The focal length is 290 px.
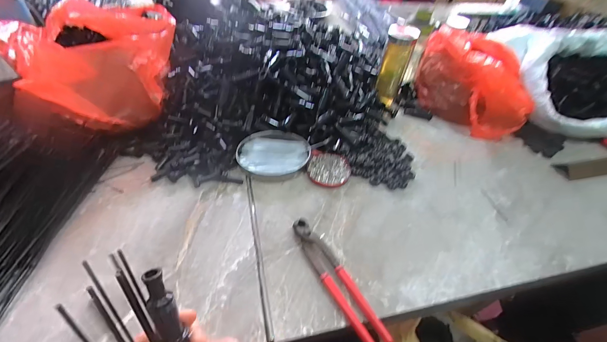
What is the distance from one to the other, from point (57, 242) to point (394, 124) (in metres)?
0.65

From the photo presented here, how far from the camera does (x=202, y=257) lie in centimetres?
41.0

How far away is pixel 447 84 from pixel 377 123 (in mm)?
204

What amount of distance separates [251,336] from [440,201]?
38.7cm

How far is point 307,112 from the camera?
58.6 cm

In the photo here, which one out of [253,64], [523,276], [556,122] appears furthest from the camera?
[556,122]

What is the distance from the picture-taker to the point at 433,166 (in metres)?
0.58

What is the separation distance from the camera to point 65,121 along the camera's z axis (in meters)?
0.49

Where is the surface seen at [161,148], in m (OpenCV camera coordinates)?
(-0.260, -0.040, 0.521)

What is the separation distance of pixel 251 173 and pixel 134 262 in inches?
8.81

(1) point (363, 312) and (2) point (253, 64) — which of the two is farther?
(2) point (253, 64)

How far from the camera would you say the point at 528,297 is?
779 millimetres

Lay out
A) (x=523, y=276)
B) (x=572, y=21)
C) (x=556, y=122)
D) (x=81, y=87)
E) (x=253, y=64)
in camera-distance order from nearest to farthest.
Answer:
(x=523, y=276)
(x=81, y=87)
(x=253, y=64)
(x=556, y=122)
(x=572, y=21)

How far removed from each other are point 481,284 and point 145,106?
2.061 ft

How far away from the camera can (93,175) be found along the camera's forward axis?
0.47 m

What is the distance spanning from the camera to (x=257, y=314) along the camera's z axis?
367 mm

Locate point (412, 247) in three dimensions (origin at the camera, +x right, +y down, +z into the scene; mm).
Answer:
(174, 122, 454)

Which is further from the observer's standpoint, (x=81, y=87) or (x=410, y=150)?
(x=410, y=150)

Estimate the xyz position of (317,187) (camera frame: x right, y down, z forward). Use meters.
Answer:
(0.026, 0.030, 0.518)

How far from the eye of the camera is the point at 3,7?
62.0cm

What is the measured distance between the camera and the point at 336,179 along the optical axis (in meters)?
0.53

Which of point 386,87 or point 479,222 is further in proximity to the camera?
point 386,87

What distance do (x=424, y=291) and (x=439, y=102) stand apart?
1.520 feet
